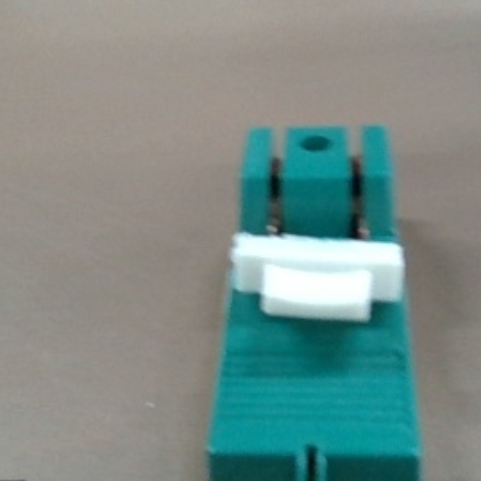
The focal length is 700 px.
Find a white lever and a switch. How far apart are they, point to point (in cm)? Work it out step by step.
White lever: at (319, 281), depth ≈ 16.5 cm
Switch: at (319, 342), depth ≈ 16.0 cm
Gap across the image ≈ 1.4 cm
Depth gap = 16.5 - 16.0 = 0.5 cm
Total distance = √(gap across the image² + depth gap²) = √(1.4² + 0.5²) = 1.5 cm
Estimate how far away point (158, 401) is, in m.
0.19
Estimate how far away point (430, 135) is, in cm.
29.0
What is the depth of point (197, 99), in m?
0.33
